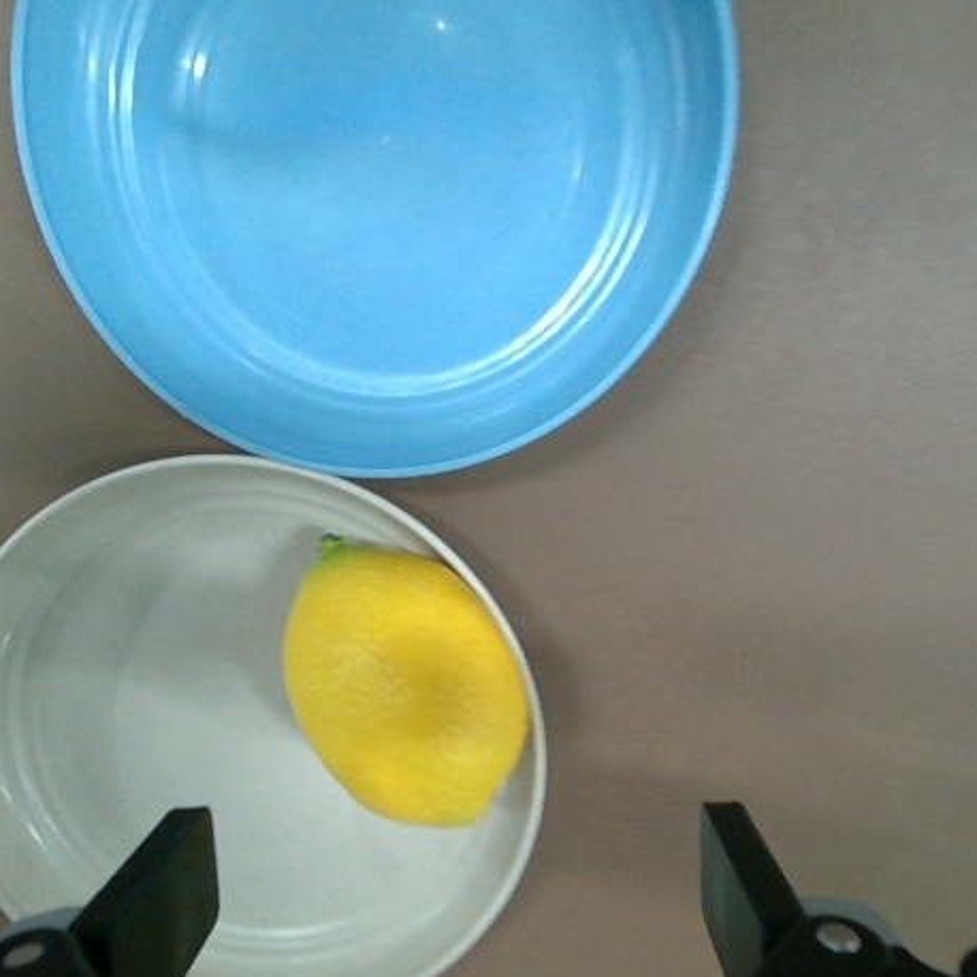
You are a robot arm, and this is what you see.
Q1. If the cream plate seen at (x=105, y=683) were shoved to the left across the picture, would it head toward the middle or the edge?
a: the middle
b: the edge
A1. b

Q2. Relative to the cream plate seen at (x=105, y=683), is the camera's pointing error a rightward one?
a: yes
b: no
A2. a

